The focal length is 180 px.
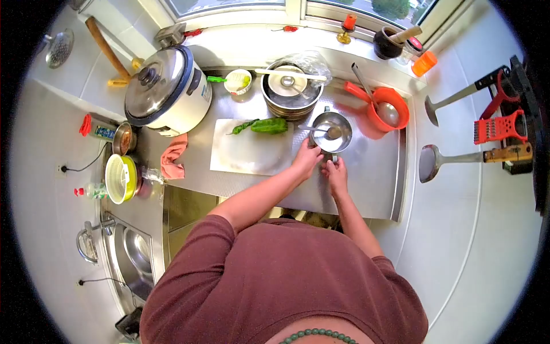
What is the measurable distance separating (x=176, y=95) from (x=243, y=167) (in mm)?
334

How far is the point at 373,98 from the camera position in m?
0.527

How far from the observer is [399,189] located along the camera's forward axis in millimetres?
574

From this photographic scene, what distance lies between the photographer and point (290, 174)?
42.8cm

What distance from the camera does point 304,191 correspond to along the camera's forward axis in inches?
30.19

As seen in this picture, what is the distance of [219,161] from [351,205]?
18.19 inches

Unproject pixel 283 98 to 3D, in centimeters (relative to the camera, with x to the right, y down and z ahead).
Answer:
(1.4, -24.0, 54.9)

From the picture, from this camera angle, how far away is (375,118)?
614 millimetres

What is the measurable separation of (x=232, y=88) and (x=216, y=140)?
0.698 ft

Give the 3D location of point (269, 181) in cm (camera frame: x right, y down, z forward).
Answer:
(-2.3, 2.4, 40.5)

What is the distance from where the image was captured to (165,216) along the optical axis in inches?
26.22

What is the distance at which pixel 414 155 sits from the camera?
52.3 cm

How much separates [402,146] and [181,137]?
2.927 feet

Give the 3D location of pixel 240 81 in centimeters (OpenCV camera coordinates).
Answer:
(-15.0, -34.6, 60.2)

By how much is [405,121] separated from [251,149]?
1.927ft

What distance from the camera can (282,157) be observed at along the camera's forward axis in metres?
0.618

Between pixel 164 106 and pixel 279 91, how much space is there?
0.378 metres

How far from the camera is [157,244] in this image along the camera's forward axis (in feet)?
1.991
